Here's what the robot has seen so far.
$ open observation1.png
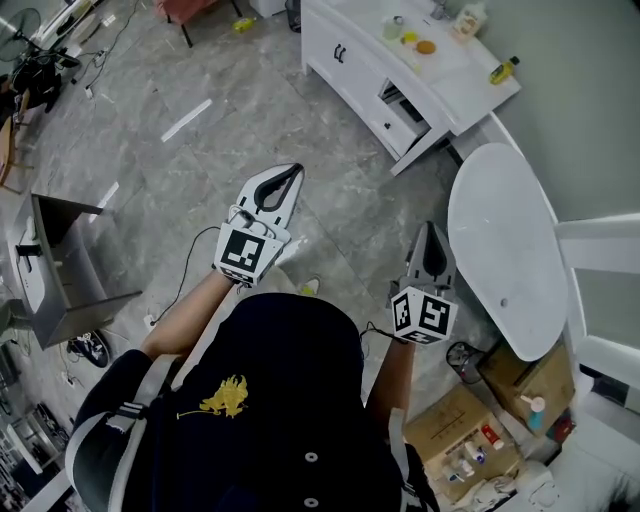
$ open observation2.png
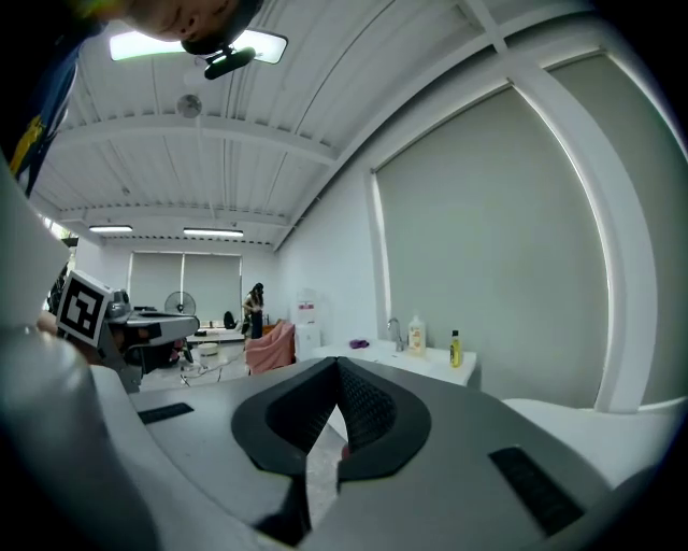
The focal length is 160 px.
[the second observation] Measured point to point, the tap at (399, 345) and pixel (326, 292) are 1.21 m apart.
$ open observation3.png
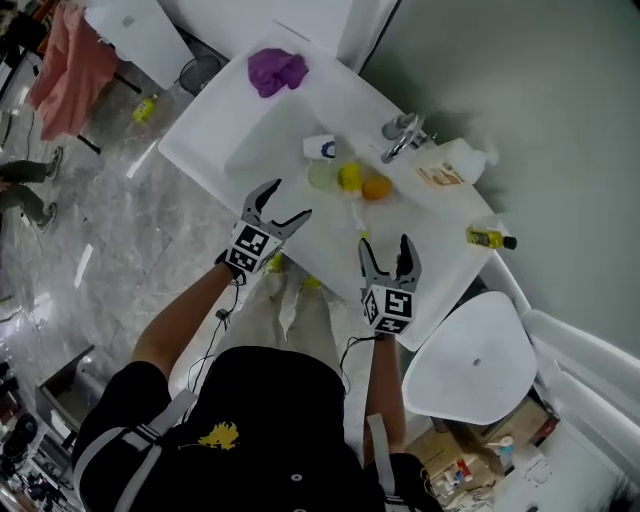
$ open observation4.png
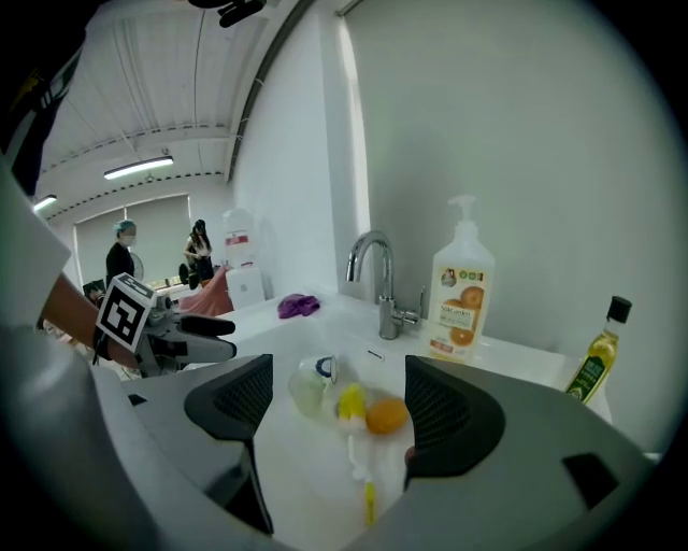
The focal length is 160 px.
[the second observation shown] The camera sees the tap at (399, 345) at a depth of 1.07 m.
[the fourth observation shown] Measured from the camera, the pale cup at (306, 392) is 0.35 m away.
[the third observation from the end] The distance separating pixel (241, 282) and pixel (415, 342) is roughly 4.32 m.
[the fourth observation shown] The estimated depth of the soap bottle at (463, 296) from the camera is 0.21 m.
